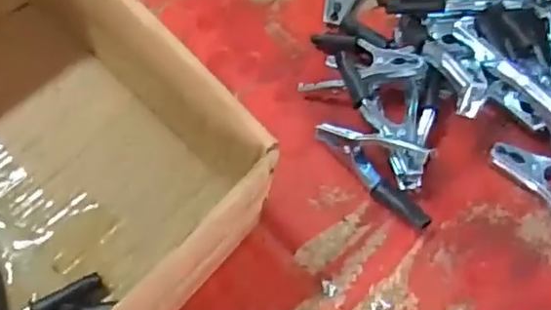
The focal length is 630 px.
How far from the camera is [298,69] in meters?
0.710

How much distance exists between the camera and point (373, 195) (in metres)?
0.626

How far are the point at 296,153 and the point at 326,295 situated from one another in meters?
0.146

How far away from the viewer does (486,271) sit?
0.588 meters

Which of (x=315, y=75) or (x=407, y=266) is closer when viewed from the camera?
(x=407, y=266)

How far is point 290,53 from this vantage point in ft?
2.373

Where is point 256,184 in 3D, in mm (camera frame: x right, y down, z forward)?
(-14, 23, 489)

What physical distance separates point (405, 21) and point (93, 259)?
404 millimetres

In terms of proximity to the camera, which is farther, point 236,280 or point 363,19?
point 363,19

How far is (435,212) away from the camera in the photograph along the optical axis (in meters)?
0.620

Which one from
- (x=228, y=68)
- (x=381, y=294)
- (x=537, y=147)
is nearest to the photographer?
(x=381, y=294)

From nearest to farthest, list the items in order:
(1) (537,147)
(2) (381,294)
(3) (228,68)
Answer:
(2) (381,294) < (1) (537,147) < (3) (228,68)

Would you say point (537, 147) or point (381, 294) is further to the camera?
point (537, 147)

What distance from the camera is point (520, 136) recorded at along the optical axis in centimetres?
66.1

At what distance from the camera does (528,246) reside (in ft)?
1.973

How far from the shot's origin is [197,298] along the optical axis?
58.7 centimetres

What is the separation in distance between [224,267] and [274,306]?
0.194ft

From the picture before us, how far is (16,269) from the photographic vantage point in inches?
22.31

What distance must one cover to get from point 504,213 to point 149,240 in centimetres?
34.6

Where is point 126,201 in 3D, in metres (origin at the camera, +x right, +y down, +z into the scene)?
(-0.144, 0.044, 0.606)

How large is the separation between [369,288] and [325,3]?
0.345m

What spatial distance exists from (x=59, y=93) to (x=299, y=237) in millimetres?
283

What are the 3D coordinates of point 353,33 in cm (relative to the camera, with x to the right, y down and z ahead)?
(8.9, -13.9, 70.9)
